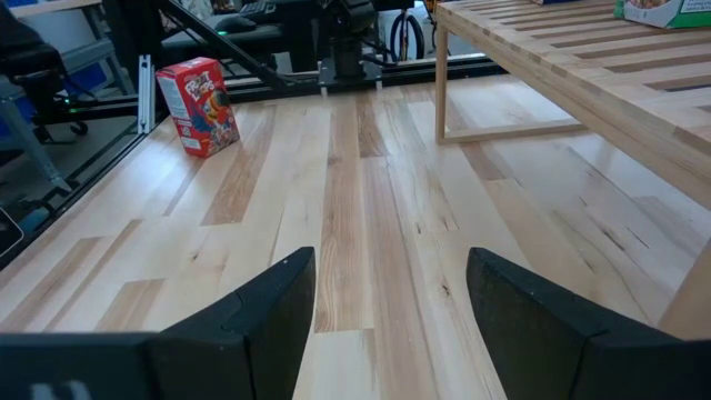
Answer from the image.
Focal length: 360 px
- pixel (280, 349) depth from viewpoint: 7.6 centimetres
- spatial distance pixel (280, 349) to pixel (109, 136): 78.4 centimetres
- pixel (620, 126) or pixel (109, 136) farther away: pixel (109, 136)
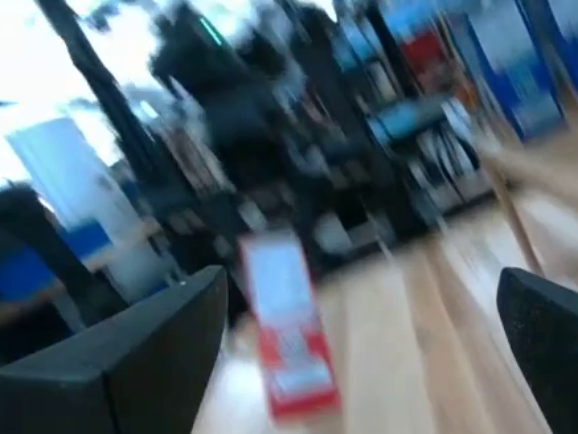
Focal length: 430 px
- pixel (460, 298) depth from viewpoint: 52.5 centimetres
- spatial distance pixel (460, 298) to pixel (27, 293): 298.1 centimetres
- pixel (0, 164) or pixel (417, 278) farther away: pixel (0, 164)
